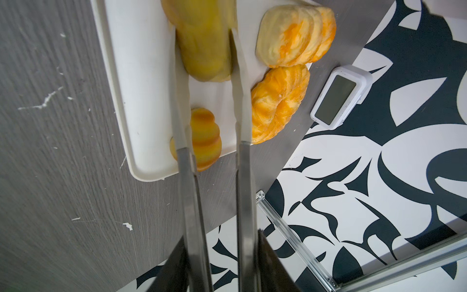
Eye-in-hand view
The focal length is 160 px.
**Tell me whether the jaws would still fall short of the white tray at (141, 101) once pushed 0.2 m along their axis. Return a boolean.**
False

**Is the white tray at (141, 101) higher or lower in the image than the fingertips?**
Higher

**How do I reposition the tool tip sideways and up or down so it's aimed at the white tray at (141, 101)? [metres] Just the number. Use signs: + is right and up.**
(-0.081, +0.052)

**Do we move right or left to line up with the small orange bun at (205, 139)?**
left

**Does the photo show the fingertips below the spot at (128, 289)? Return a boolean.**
False

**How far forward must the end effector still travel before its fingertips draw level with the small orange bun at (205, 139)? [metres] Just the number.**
0.121

